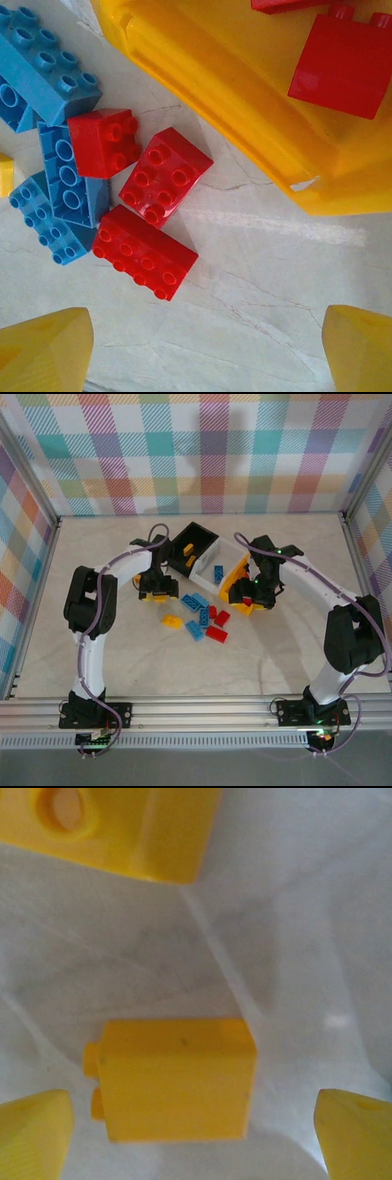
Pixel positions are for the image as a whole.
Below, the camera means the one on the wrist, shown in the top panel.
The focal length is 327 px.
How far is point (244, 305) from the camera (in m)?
0.22
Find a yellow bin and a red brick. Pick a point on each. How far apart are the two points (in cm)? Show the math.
Yellow bin: at (213, 92), depth: about 12.2 cm
Red brick: at (346, 62), depth: about 11.4 cm
Offset across the image: about 4.7 cm
Depth offset = 12.2 - 11.4 = 0.8 cm
Distance = sqrt(offset across the image^2 + depth offset^2) = sqrt(4.7^2 + 0.8^2) = 4.8 cm
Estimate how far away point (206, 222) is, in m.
0.20
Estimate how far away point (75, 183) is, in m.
0.20
